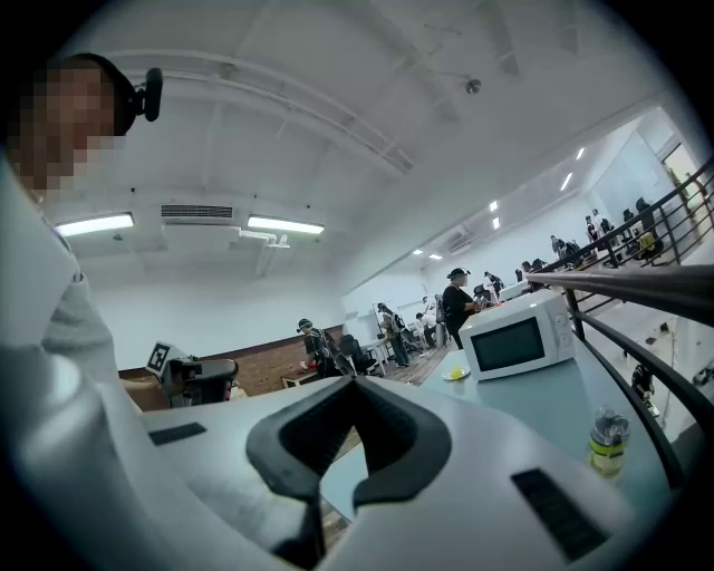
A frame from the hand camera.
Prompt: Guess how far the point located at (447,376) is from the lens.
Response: approximately 0.8 m

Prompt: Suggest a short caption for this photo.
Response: Gripper view of a busy workspace

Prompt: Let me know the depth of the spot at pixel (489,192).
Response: approximately 1.8 m

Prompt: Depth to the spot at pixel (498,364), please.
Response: approximately 0.5 m

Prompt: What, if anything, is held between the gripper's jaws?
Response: Nothing

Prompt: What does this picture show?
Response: A fisheye view past a dark-tipped gripper shows a table with a white microwave beside a railing, in a large white-walled room where several people are working.

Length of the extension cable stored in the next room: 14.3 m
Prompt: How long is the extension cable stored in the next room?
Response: The extension cable is 14.3 m long.

